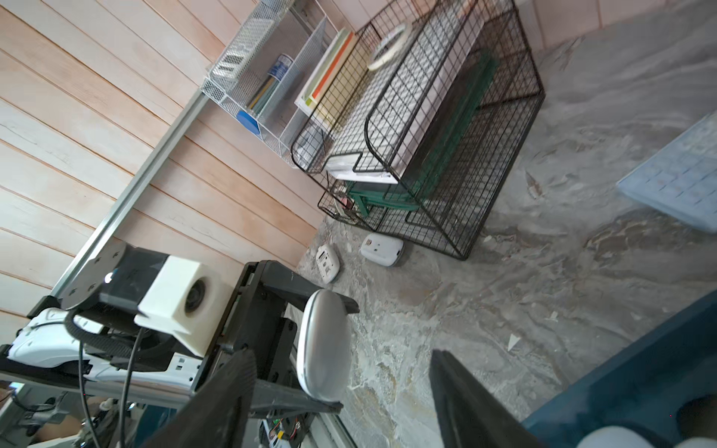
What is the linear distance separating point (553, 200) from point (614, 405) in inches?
8.32

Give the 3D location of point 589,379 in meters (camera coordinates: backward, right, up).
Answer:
(-0.188, 0.185, -0.111)

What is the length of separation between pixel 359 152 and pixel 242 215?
501mm

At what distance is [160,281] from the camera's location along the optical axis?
142mm

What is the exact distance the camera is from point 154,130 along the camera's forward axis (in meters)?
0.597

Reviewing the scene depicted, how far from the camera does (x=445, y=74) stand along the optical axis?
1.092 ft

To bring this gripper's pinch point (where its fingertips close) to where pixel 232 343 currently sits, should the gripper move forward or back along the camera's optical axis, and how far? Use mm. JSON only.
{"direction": "forward", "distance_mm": 85}

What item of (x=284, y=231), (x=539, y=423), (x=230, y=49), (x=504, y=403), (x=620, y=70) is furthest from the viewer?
(x=284, y=231)

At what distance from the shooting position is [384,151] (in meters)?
0.283

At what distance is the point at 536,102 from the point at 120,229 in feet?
2.888

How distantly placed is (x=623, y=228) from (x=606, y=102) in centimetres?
18.1

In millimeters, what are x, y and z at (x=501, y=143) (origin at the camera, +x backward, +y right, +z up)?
(-425, 268, 123)

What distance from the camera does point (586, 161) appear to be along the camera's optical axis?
31.9 cm

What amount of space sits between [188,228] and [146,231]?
0.285ft

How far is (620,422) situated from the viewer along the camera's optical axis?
0.673 feet

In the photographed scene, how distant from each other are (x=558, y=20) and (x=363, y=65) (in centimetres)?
33.9

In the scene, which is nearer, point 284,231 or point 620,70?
point 620,70

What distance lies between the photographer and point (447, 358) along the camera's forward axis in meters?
0.088

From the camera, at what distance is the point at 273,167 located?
740mm

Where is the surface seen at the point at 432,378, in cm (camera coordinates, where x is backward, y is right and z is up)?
(-9.4, 3.3, -5.5)

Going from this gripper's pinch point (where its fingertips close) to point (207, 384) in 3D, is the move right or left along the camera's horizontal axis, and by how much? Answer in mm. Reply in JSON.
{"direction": "left", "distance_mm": 42}

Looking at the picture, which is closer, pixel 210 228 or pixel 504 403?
pixel 504 403

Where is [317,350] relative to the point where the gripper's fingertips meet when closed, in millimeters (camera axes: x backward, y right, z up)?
(-52, -16, -20)

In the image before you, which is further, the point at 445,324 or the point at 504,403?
the point at 445,324

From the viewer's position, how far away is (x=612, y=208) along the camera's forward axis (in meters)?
0.278

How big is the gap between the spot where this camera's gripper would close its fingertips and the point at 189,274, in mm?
105

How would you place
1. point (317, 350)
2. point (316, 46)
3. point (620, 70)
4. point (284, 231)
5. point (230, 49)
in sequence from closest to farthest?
point (317, 350), point (620, 70), point (230, 49), point (316, 46), point (284, 231)
